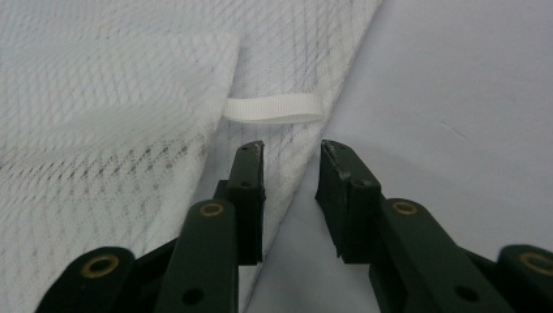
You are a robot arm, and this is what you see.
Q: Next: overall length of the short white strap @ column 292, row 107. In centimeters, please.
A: Lengthwise, the short white strap @ column 292, row 107 comes in at around 4.0 cm.
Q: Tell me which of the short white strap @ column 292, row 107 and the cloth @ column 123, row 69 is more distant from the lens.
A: Checking the short white strap @ column 292, row 107 against the cloth @ column 123, row 69, the farther from the camera turns out to be the cloth.
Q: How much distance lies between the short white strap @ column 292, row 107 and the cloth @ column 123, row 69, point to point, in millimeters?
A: A straight line from the short white strap @ column 292, row 107 to the cloth @ column 123, row 69 would be 94 mm long.
